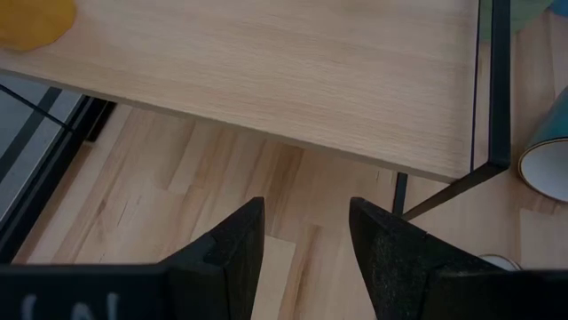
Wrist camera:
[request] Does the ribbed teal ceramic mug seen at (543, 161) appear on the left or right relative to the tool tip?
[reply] Right, I think.
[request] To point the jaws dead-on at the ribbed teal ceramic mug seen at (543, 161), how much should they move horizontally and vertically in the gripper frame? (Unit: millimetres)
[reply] Move the gripper 266 mm to the right and 47 mm down.
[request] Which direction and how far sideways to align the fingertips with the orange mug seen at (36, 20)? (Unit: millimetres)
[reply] Best guess: 202 mm to the left.
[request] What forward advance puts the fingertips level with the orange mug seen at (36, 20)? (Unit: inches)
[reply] Roughly 6 in ahead of the tips.
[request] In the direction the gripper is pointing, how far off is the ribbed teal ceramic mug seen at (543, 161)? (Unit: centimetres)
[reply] 19 cm along the approach axis.
